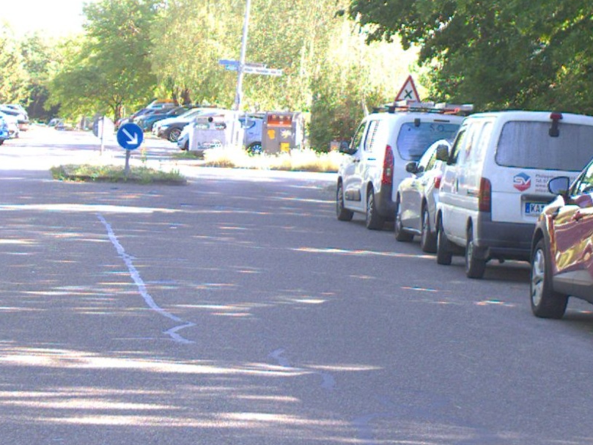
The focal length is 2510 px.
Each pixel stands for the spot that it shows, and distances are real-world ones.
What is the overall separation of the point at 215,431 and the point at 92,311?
23.5 ft

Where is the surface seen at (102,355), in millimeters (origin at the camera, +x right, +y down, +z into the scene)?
(-1204, 827, 15650)

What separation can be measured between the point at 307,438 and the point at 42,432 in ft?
4.13

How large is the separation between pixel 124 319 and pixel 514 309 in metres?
4.61

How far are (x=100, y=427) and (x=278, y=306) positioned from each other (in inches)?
311

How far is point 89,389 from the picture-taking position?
13.8 meters

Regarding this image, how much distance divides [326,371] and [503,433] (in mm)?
2731

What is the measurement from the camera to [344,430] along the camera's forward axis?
12364 mm

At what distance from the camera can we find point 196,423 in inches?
490

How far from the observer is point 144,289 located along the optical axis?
2118cm

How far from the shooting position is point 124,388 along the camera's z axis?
45.5ft

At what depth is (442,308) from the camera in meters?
21.3

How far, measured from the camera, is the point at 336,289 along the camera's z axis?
22496mm

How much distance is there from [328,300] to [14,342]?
5.20m

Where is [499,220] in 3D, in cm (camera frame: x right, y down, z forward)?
(210, -3, 2610)

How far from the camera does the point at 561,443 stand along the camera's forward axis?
12.4 metres

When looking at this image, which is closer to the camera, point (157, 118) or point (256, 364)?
point (256, 364)

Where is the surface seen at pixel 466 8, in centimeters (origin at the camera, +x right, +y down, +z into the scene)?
(313, -392, 4636)

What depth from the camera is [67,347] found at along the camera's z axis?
16.2 m
